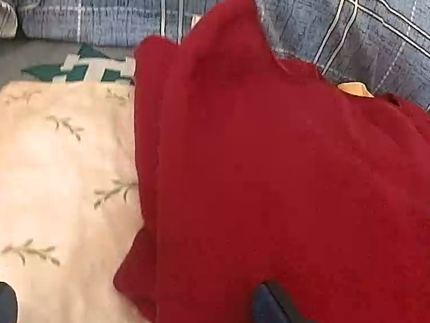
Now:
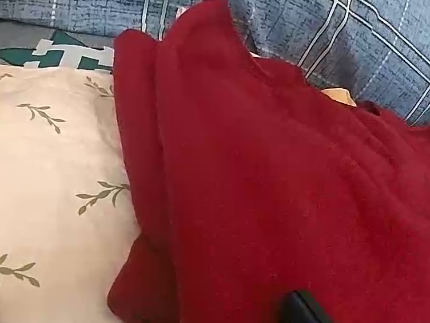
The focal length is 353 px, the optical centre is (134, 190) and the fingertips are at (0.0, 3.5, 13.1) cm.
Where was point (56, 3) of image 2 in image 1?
[81, 20]
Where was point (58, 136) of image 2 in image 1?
[79, 143]
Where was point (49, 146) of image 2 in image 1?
[71, 152]
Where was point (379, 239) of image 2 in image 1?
[386, 229]
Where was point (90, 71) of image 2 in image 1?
[110, 83]
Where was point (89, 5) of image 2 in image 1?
[111, 20]
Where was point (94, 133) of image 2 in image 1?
[110, 138]
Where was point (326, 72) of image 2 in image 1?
[342, 67]
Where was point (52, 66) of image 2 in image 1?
[78, 80]
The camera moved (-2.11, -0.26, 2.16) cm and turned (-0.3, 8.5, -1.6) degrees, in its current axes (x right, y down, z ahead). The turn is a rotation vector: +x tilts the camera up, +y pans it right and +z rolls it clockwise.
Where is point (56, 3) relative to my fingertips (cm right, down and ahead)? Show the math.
Match in image 1: (81, 20)
Lens distortion: too large to triangulate
Depth ~ 24.4 cm
Right of the camera ~ -6.1 cm
Down from the camera ~ -14.6 cm
Offset = (right, down, depth) - fingertips = (-6.1, -14.6, 24.4) - (0.0, 3.5, 13.1) = (-6.1, -18.1, 11.3) cm
Between the fingers? no
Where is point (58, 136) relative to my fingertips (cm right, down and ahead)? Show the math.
Match in image 1: (79, 143)
Lens distortion: small
Without the rotation = (79, 143) rotated by (0.3, -8.5, 1.6) degrees = (25, 137)
Shift in x = 25 - 58 = -33 px
Pixels from centre = 25 - 134 = -109 px
Depth = (focal length * move right - pixels from centre * move ahead) / shift = (353 * (-2.11) - (-109) * 2.16) / (-33) = (-744.83 - (-235.44)) / (-33) = -509.39 / (-33) = 15.4 cm
Right of the camera = (x - centre x) * depth / focal length = (58 - 134) * 15.4 / 353 = -3.3 cm
Down from the camera = (y - centre y) * depth / focal length = (136 - 190) * 15.4 / 353 = -2.4 cm
Offset = (right, down, depth) - fingertips = (-3.3, -2.4, 15.4) - (0.0, 3.5, 13.1) = (-3.3, -5.9, 2.3) cm
Between the fingers? no
